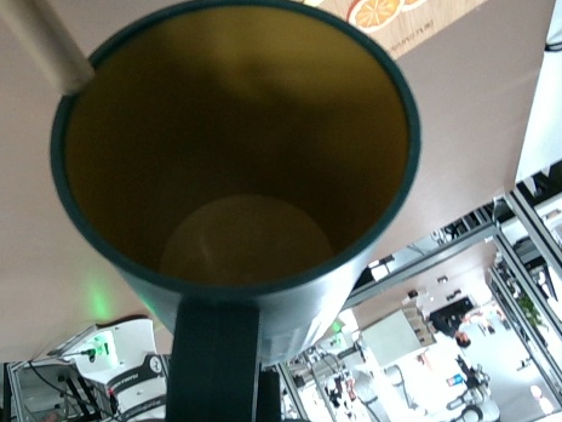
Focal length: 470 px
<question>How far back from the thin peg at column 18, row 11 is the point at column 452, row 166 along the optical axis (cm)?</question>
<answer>Approx. 100.6 cm</answer>
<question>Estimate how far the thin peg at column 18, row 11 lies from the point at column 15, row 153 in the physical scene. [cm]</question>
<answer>Approx. 44.9 cm</answer>
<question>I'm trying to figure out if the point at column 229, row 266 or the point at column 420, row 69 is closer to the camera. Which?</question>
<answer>The point at column 229, row 266</answer>
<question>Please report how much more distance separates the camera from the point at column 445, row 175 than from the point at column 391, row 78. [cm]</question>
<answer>Approx. 100.1 cm</answer>
